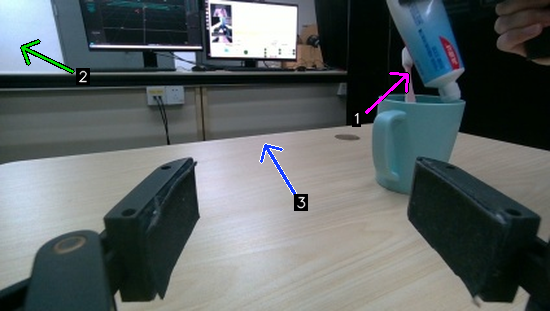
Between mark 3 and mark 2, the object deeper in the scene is mark 2.
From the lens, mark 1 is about 34.7 centimetres away.
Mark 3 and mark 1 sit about 24.3 centimetres from each other.
